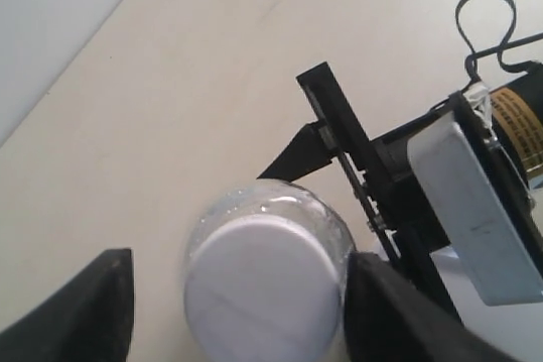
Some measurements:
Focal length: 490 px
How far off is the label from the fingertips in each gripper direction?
12.9 cm to the right, 0.5 cm up, 12.5 cm forward
